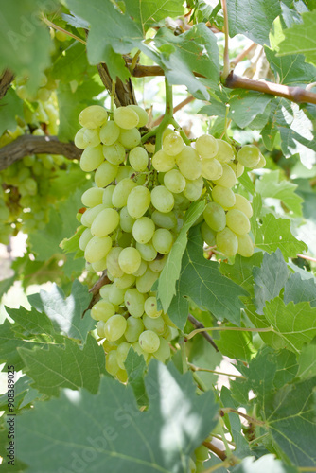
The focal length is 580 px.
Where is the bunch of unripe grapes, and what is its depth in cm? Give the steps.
Position in the image: (149, 220)
Edge pixels: (122, 379), (166, 130)
Apparent size = √((166 − 122)² + (379 − 130)²) = 253 px
True size ≈ 23.2 cm
Depth = focal length × true size ÷ apparent size = 580 × 23.2 ÷ 253 = 53.2 cm
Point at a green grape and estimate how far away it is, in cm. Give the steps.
Position in the image: (189, 163)
Edge pixels: (184, 147), (193, 180)
Apparent size = √((193 − 184)² + (180 − 147)²) = 34 px
True size ≈ 3.0 cm
Depth = focal length × true size ÷ apparent size = 580 × 3.0 ÷ 34 = 51.2 cm
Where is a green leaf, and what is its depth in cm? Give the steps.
Position in the image: (177, 257)
Edge pixels: (163, 309), (198, 201)
Apparent size = √((198 − 163)² + (309 − 201)²) = 114 px
True size ≈ 9.4 cm
Depth = focal length × true size ÷ apparent size = 580 × 9.4 ÷ 114 = 47.8 cm
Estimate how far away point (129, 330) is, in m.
0.533
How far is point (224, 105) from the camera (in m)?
0.548
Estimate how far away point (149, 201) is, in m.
0.516
